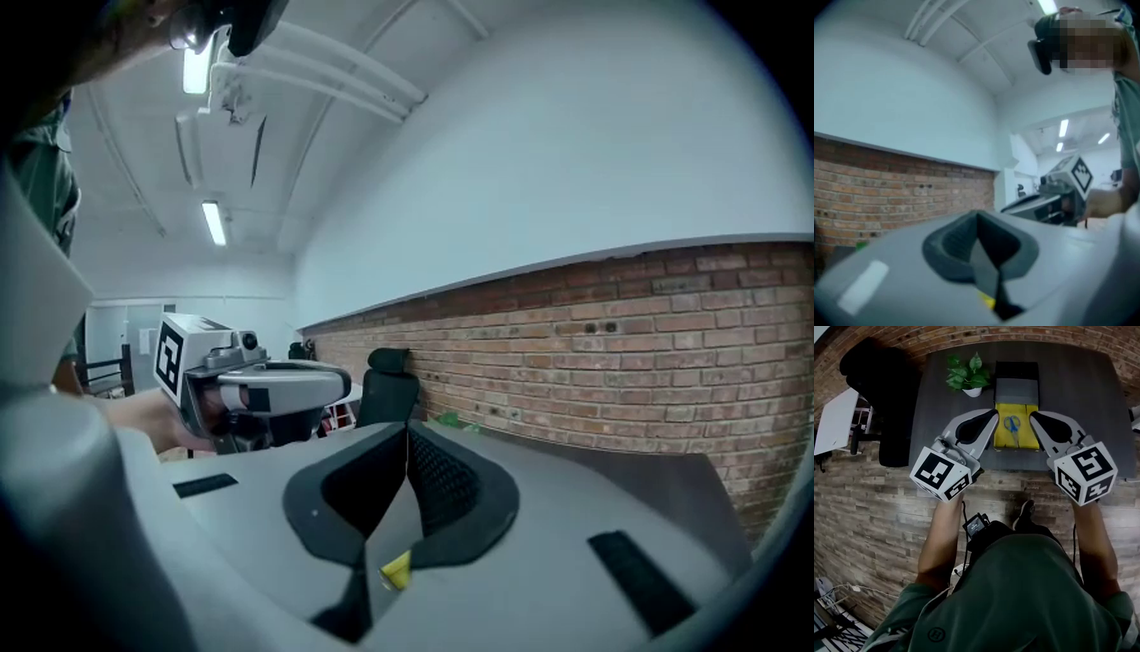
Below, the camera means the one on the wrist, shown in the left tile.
Is pixel (312, 194) out past 500 cm from the camera?
(a) Yes (b) No
Answer:
b
Quick check: how far is pixel (430, 398) from pixel (327, 326)?
(a) 570 cm (b) 182 cm (c) 322 cm (d) 1010 cm
Answer:
b
If I'm looking through this camera, how far away is pixel (343, 460)?
(a) 3 cm (b) 6 cm
Answer:
b
How much depth separates pixel (555, 434) from pixel (327, 326)?
(a) 180 cm (b) 327 cm
Answer:
a
Please report the distance between the lens and pixel (281, 375).
(a) 21 cm (b) 13 cm (c) 33 cm (d) 53 cm
Answer:
b
From the camera, how far is pixel (430, 398)?
(a) 107 cm (b) 52 cm
Answer:
a
From this vantage point, how far off is pixel (369, 405)?
(a) 118 cm (b) 241 cm
Answer:
a
